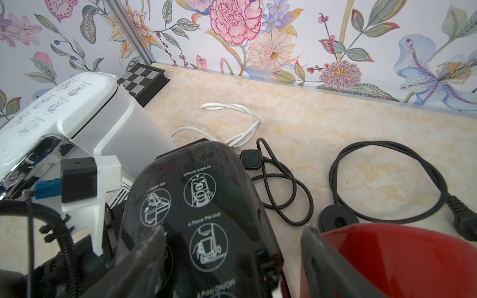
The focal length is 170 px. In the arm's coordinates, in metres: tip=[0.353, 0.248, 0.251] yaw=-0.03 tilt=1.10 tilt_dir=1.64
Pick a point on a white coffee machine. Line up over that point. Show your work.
White coffee machine: at (87, 119)
Where the gripper would land: (234, 237)
Error right in the picture ≈ -0.188 m
Error up in the picture ≈ 0.124 m
Picture right, in the arm's axes = (cos(yaw), sin(yaw)) = (cos(-0.03), sin(-0.03)) = (1.000, -0.030)
Picture up, in the arm's axes = (-sin(yaw), cos(yaw)) = (0.030, 1.000)
Move = error right × picture right + error up × picture up = -0.188 × (1.000, -0.030) + 0.124 × (0.030, 1.000) = (-0.184, 0.130) m
New position = tip + move = (0.353, 0.248) + (-0.184, 0.130) = (0.169, 0.378) m
Length of the move = √((-0.184)² + 0.130²) = 0.225 m
Lined up to begin with (within 0.02 m)? 0.225 ≥ 0.02, so no
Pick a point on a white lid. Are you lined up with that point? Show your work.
White lid: at (57, 115)
Where the gripper would land: (234, 237)
Error right in the picture ≈ -0.209 m
Error up in the picture ≈ 0.120 m
Picture right, in the arm's axes = (cos(yaw), sin(yaw)) = (cos(-0.03), sin(-0.03)) = (1.000, -0.030)
Picture up, in the arm's axes = (-sin(yaw), cos(yaw)) = (0.030, 1.000)
Move = error right × picture right + error up × picture up = -0.209 × (1.000, -0.030) + 0.120 × (0.030, 1.000) = (-0.205, 0.126) m
New position = tip + move = (0.353, 0.248) + (-0.205, 0.126) = (0.148, 0.374) m
Length of the move = √((-0.205)² + 0.126²) = 0.241 m
Lined up (within 0.02 m)? 0.241 ≥ 0.02, so no
